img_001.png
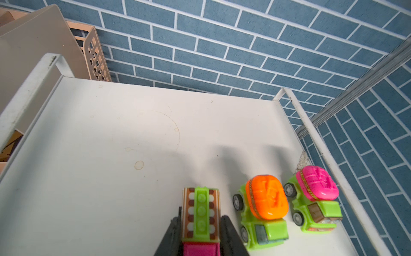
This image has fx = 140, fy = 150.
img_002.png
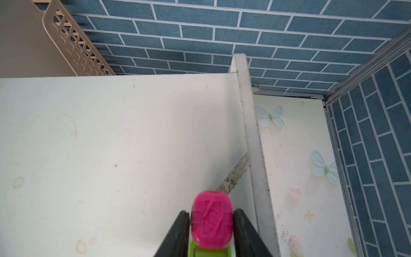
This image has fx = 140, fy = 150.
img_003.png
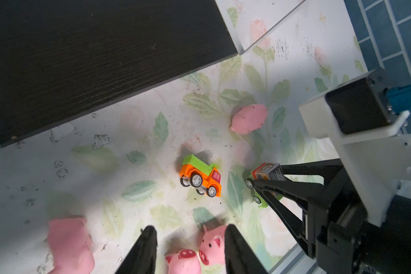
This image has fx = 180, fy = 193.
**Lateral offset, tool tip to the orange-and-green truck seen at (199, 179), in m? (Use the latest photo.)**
Right 0.01m

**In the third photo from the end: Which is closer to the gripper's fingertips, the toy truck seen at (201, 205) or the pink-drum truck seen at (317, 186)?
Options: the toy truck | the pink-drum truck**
the toy truck

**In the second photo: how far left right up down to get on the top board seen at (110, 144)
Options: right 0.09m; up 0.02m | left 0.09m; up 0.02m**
left 0.09m; up 0.02m

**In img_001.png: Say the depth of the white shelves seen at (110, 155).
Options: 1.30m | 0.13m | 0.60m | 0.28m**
0.13m

